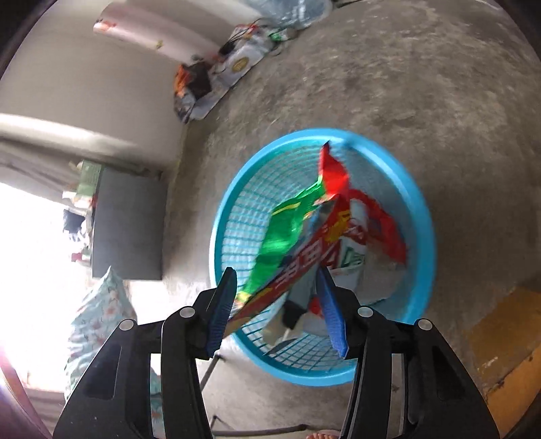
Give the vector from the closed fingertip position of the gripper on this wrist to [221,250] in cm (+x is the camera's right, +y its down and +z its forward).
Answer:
(-7.8, 0.3, 15.4)

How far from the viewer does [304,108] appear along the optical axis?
19.54 inches

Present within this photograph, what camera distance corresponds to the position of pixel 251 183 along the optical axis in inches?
11.29

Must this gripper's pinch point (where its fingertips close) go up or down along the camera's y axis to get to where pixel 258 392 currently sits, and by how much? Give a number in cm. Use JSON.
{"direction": "down", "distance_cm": 47.5}

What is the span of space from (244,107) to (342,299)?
771 millimetres

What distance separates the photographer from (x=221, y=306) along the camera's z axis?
9.0cm

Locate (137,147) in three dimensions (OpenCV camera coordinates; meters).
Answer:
(-0.732, -0.392, 0.860)

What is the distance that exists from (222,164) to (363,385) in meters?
0.753

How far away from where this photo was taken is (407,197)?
143 millimetres

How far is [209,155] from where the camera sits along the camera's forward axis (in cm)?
79.3

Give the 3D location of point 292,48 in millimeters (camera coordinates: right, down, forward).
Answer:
(61, -650, 570)

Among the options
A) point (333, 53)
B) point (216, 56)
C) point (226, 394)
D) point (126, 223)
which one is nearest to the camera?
point (333, 53)

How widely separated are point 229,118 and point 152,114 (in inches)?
20.69

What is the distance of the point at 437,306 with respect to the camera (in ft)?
0.831

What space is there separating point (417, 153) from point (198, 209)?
74.6cm

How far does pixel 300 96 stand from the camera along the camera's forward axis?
0.513 meters

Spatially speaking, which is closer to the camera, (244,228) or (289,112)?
(244,228)

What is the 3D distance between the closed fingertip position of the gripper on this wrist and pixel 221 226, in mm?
178

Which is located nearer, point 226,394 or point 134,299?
point 226,394

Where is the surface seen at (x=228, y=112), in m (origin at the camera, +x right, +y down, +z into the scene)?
(-0.201, -0.455, 0.761)

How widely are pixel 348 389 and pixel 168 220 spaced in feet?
3.482

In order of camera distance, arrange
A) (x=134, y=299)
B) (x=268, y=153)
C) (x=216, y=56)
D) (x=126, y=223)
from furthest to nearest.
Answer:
(x=134, y=299) > (x=126, y=223) > (x=216, y=56) > (x=268, y=153)

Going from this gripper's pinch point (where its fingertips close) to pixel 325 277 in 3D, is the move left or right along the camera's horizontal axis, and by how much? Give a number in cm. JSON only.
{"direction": "right", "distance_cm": 2.7}

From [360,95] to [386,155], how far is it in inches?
13.71

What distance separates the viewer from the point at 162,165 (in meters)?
1.065

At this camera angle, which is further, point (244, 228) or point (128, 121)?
point (128, 121)

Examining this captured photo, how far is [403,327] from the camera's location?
6.8 centimetres
